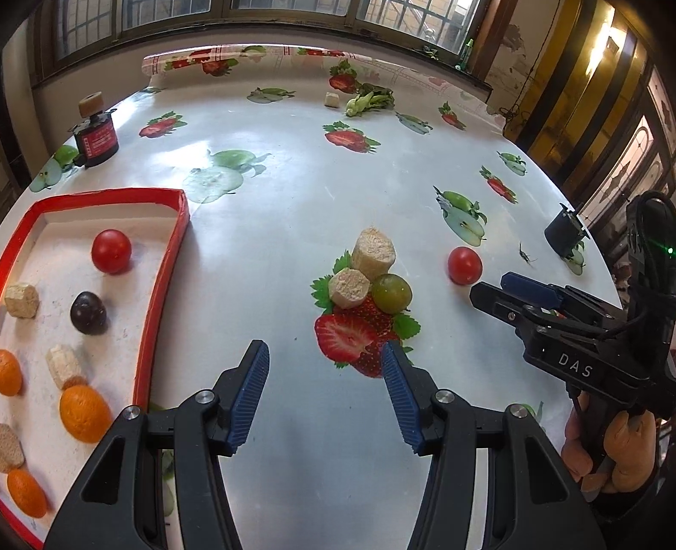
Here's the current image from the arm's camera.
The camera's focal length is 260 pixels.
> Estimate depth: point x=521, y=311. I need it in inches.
5.2
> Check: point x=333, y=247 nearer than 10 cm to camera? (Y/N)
N
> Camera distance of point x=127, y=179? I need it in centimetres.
19.7
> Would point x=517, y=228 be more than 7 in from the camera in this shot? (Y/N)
Y
